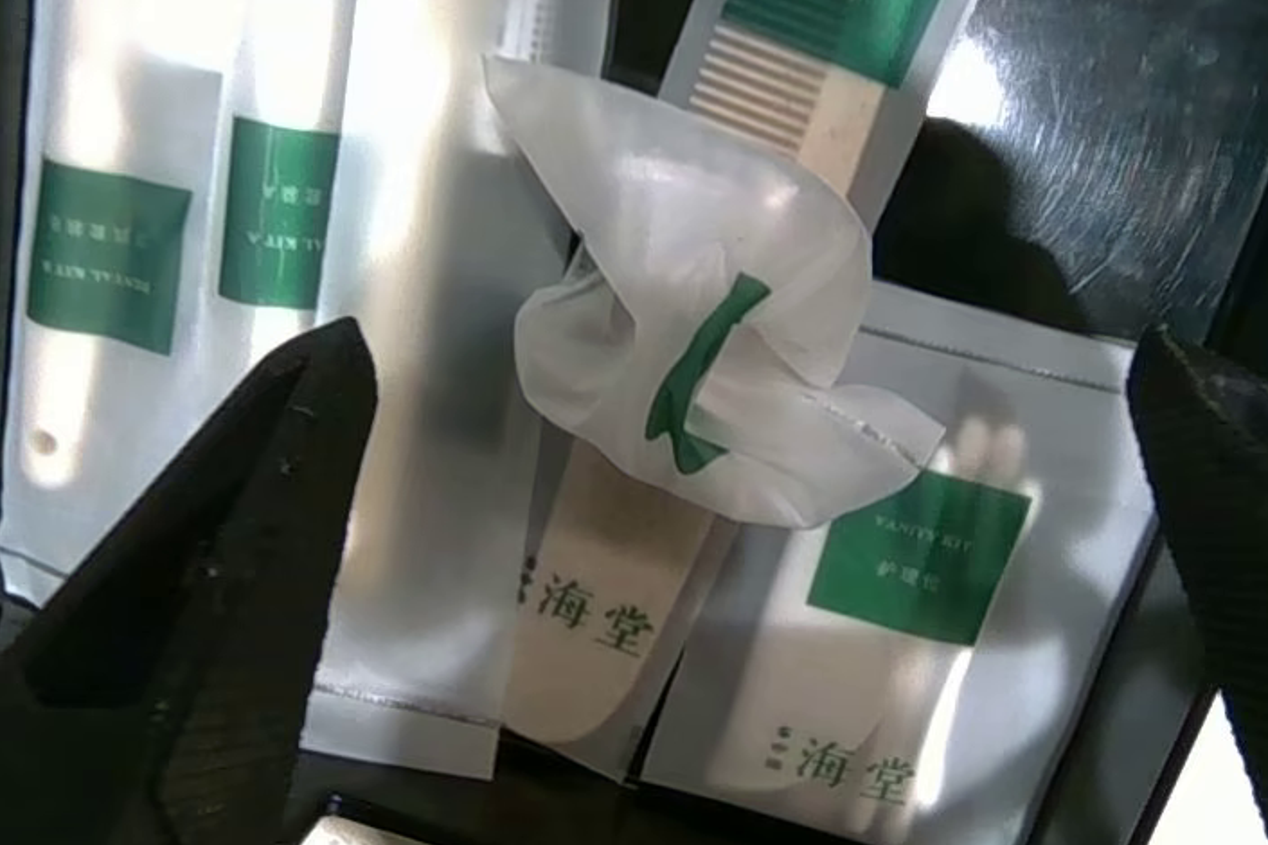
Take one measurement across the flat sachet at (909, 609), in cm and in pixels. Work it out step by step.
Real size ≈ 9.4 cm
Edge pixels: (820, 828), (1028, 322)
Apparent size = √((1028 - 820)² + (828 - 322)²) = 547 px
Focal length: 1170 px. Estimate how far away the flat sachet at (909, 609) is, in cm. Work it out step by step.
Distance from the camera = focal length × real size / apparent size = 1170 × 9.4 / 547 = 20.1 cm
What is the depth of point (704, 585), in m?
0.198
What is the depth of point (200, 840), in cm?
8.1
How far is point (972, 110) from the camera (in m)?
0.174
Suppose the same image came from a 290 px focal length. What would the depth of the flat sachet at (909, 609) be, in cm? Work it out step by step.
Distance from the camera = focal length × real size / apparent size = 290 × 9.4 / 547 = 5.0 cm
